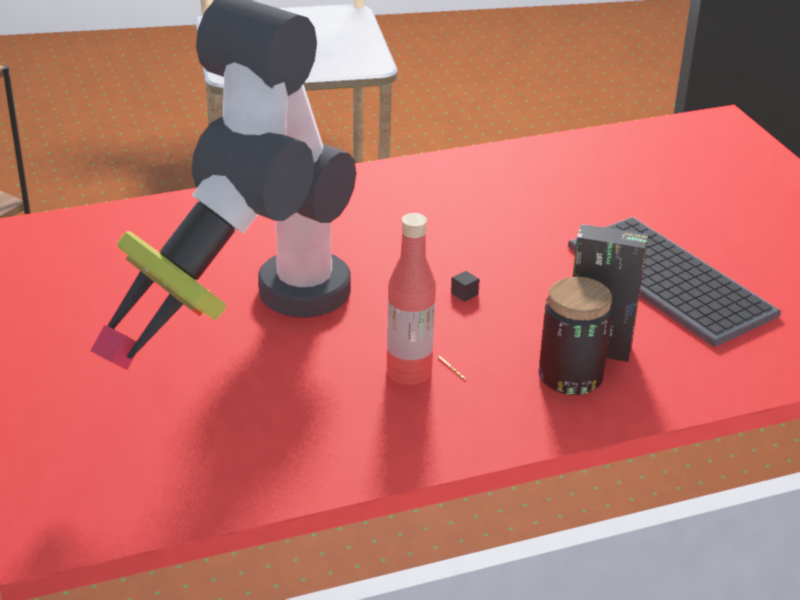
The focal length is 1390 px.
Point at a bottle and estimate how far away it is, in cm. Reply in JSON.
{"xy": [411, 307], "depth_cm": 171.8}
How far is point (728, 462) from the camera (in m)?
2.786
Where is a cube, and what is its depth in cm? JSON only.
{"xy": [113, 347], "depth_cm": 160.8}
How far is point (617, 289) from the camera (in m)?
1.779
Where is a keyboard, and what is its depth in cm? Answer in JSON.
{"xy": [695, 290], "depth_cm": 195.1}
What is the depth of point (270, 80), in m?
1.618
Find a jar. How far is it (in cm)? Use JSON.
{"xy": [575, 335], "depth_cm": 171.7}
